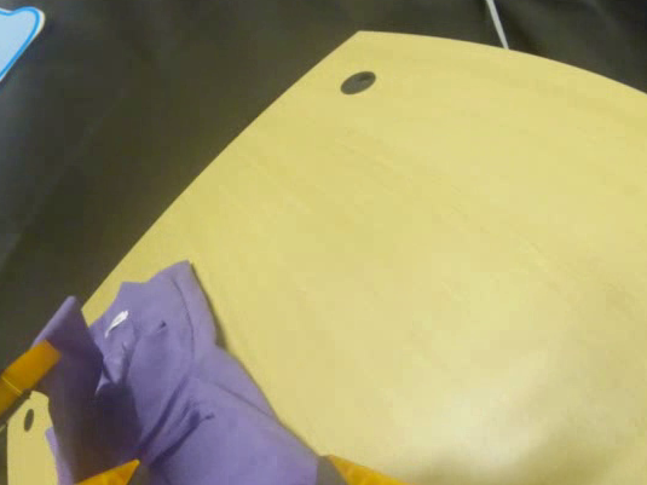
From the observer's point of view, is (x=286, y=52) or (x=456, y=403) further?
(x=286, y=52)

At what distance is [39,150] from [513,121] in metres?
0.60

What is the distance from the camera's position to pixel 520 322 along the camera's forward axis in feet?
0.74

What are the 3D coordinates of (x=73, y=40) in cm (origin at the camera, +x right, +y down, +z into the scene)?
(-31.4, -34.2, 39.4)

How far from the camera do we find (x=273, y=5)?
518 mm

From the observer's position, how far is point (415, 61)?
0.47 meters

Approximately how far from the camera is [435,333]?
25.4 centimetres

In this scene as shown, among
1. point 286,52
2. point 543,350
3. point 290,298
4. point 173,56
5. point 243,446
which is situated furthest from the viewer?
point 286,52

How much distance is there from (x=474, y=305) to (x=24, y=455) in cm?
79.0

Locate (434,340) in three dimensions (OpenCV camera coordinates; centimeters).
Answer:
(7.9, 7.2, 25.2)

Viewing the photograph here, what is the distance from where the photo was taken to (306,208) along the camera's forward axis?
0.41 metres

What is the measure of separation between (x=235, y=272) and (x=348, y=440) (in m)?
0.24

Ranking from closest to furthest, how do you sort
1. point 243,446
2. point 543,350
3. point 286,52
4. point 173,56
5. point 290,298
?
1. point 543,350
2. point 243,446
3. point 290,298
4. point 173,56
5. point 286,52

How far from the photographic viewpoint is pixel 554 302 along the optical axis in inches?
8.64

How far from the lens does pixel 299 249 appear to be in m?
0.38

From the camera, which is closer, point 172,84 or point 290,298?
point 290,298

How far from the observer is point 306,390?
0.915 feet

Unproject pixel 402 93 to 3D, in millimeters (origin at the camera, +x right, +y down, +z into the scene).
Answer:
(105, -205, 442)

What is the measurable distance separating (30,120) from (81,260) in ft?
0.97

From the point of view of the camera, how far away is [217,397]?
290 mm

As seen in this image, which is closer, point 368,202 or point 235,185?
point 368,202

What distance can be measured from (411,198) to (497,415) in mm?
211

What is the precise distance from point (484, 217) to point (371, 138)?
0.18 meters
